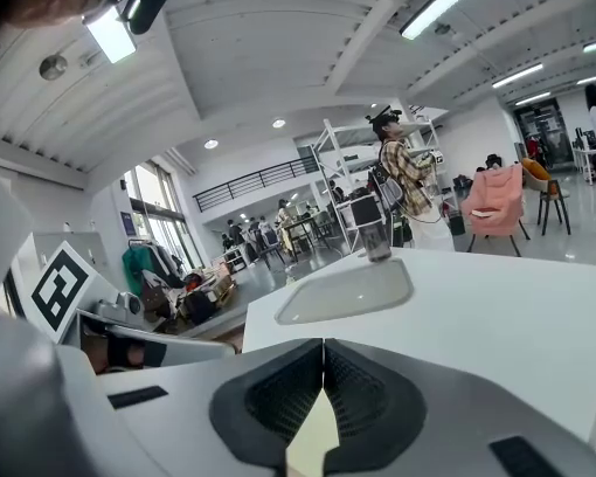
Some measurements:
Tell me how far into the scene the tray seen at (345, 289) sits, measured from the camera.
[a] 27 centimetres
[b] 46 centimetres

[b]

Along the viewing direction, how far away is pixel (421, 221)?
[a] 58 centimetres
[b] 113 centimetres

[b]

What is the distance between the camera and pixel (397, 325)?
[a] 25 centimetres
[b] 164 centimetres
[c] 88 centimetres
[d] 47 centimetres

[a]

Is pixel (422, 325) at less than 11 centimetres from the camera?
[a] Yes
[b] No

[b]

How far from pixel (402, 371) is the tray seen at (345, 289)?
[a] 22 centimetres
[b] 43 centimetres
[c] 11 centimetres
[d] 85 centimetres

[b]

